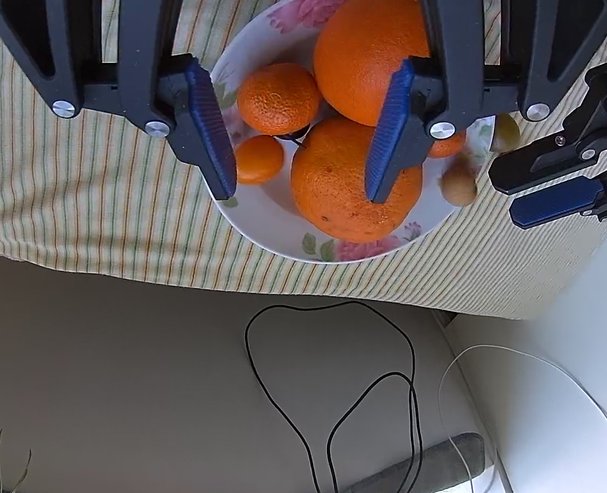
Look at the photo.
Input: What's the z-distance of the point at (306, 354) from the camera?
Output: 47.5 centimetres
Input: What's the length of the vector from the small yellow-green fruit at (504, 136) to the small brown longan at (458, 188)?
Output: 5.5 centimetres
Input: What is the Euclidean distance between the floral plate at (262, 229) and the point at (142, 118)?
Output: 13.4 centimetres
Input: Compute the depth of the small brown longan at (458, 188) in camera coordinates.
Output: 19.8 centimetres
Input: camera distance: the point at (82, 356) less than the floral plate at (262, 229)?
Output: no
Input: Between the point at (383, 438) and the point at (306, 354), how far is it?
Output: 17.1 centimetres
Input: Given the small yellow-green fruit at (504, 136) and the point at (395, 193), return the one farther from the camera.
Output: the small yellow-green fruit at (504, 136)
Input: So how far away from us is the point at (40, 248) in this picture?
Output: 19.3 centimetres
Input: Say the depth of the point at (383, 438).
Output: 39.9 centimetres
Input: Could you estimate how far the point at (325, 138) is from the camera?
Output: 15.6 centimetres
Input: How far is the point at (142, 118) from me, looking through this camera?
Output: 7.1 centimetres
